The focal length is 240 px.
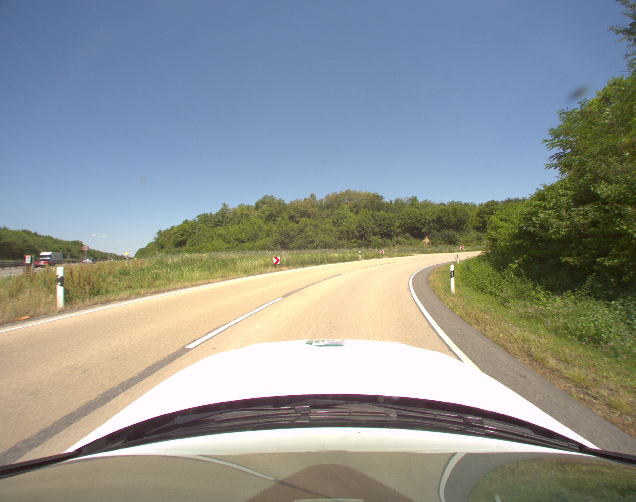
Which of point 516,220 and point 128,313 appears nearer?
point 128,313

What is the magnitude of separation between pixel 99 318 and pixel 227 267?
11482mm

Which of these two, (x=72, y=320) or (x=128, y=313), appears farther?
(x=128, y=313)

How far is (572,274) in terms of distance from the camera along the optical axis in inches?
293

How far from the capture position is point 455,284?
33.6 ft

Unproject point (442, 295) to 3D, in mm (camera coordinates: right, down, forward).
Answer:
(4007, 1530, 7932)

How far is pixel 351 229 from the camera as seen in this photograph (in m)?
65.9

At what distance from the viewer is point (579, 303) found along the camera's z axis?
5.44 metres

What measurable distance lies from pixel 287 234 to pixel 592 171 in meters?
62.3

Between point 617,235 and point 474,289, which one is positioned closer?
point 617,235

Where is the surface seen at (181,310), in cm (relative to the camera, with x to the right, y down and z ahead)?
(-335, 143, 565)

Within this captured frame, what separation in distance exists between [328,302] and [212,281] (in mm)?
6599

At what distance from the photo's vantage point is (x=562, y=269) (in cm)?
767

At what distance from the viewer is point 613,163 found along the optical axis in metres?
6.66

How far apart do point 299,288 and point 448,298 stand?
511 cm

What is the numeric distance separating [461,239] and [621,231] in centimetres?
6540

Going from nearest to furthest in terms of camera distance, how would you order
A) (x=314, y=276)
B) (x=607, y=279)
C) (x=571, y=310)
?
(x=571, y=310), (x=607, y=279), (x=314, y=276)

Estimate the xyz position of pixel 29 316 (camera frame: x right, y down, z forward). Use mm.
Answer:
(-6157, 1386, 5003)

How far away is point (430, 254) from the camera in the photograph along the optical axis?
3665 cm

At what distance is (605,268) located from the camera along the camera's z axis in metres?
5.86

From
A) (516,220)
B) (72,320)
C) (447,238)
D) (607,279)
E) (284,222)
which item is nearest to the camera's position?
(72,320)

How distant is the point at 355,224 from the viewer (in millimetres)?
66989

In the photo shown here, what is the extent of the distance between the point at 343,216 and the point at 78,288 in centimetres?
6489
